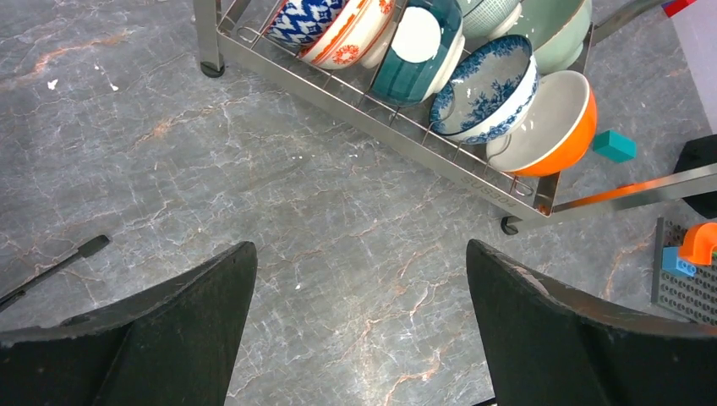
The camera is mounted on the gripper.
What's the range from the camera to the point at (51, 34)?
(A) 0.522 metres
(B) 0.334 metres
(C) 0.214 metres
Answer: (B)
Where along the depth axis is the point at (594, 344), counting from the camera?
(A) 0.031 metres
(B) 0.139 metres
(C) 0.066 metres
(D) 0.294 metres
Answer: (C)
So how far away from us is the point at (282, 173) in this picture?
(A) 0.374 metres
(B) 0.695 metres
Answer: (A)
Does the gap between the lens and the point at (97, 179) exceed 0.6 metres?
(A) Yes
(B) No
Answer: (B)
